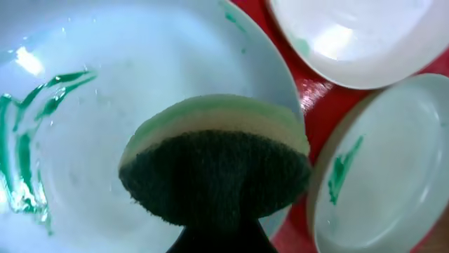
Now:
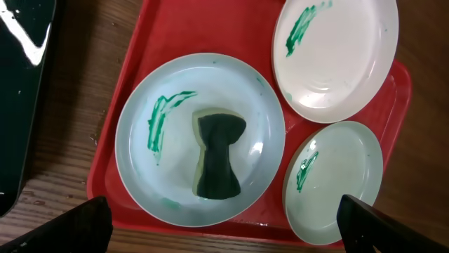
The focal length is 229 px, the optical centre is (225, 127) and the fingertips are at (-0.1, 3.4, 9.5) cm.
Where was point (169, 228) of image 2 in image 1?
out of view
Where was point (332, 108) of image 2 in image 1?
[384, 54]
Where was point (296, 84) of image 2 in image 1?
[314, 18]
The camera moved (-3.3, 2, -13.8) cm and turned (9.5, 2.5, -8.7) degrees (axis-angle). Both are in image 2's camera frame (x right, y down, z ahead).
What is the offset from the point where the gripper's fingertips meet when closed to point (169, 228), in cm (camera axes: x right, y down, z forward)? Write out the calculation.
In image 1: out of view, so can't triangulate
Depth by eye: about 24.5 cm
Right of the camera = (x - centre x) * depth / focal length = (169 - 225) * 24.5 / 229 = -6.0 cm
Down from the camera = (y - centre y) * depth / focal length = (228 - 127) * 24.5 / 229 = 10.8 cm
From the fingertips = (right, down, depth) - fingertips = (-6.0, 10.8, 24.5) - (-0.1, 3.4, 9.5) = (-5.9, 7.4, 15.0) cm
Between the fingers? no
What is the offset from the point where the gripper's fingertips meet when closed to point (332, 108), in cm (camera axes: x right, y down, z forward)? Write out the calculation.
In image 1: (384, 54)
Lens distortion: small
With the camera's turn undone = (384, 54) rotated by (-9.5, -2.5, 8.7) degrees = (371, 118)
Disparity in x = 371 - 332 = 39 px
Pixels from centre = 371 - 225 = 146 px
Depth = (focal length * move right - pixels from centre * move ahead) / disparity = (229 * (-3.3) - 146 * (-13.8)) / 39 = (-755.7 - (-2014.8)) / 39 = 1259.1 / 39 = 32.3 cm
Right of the camera: about 15.3 cm
Down from the camera: about -2.6 cm
From the fingertips = (right, down, depth) - fingertips = (15.3, -2.6, 32.3) - (-0.1, 3.4, 9.5) = (15.4, -6.0, 22.8) cm
Between the fingers? no
